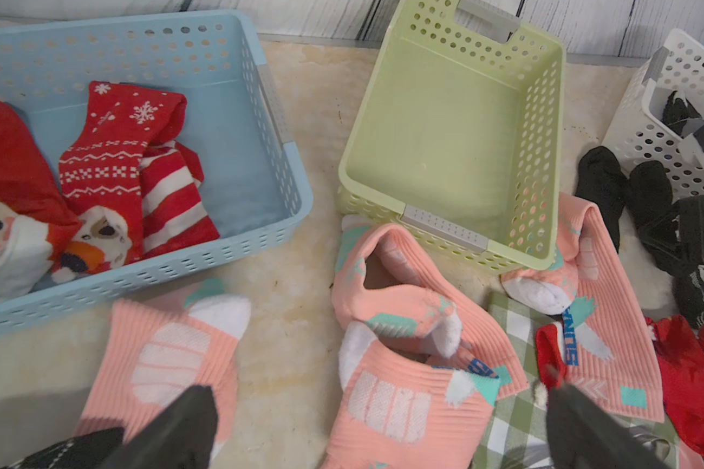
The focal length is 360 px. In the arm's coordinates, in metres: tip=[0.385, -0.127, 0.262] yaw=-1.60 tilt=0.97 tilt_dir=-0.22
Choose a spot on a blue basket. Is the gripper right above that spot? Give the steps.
Blue basket: pixel (278, 138)
Spot straight below the gripper: (296, 392)
Gap right in the image: about -0.036 m
Gap up in the image: about 0.182 m
Image right, in the arm's axes = (cos(yaw), sin(yaw)) = (cos(-1.60), sin(-1.60)) = (-0.029, -1.000)
Image up, in the arm's axes = (-sin(yaw), cos(yaw)) = (1.000, -0.029)
Move = gap right * image right + gap up * image up = -0.036 * (-0.029, -1.000) + 0.182 * (1.000, -0.029) = (0.183, 0.031) m
Goal = tip + move = (0.385, -0.127) + (0.183, 0.031) = (0.568, -0.096) m
Length of the move = sqrt(0.183^2 + 0.031^2) = 0.186 m
Lined up (within 0.02 m)? 0.186 >= 0.02, so no
